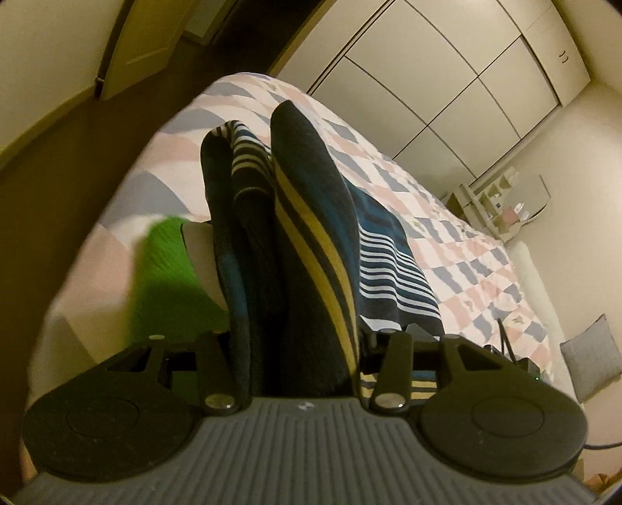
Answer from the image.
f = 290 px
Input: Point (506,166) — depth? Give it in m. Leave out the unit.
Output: 2.13
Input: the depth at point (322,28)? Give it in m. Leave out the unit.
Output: 1.53
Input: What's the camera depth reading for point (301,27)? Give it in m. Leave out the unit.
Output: 1.54
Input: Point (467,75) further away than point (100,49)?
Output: yes
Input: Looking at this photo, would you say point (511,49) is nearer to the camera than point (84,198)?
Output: no
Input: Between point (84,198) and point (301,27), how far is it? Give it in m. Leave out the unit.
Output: 1.69
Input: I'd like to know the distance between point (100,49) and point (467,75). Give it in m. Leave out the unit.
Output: 2.40
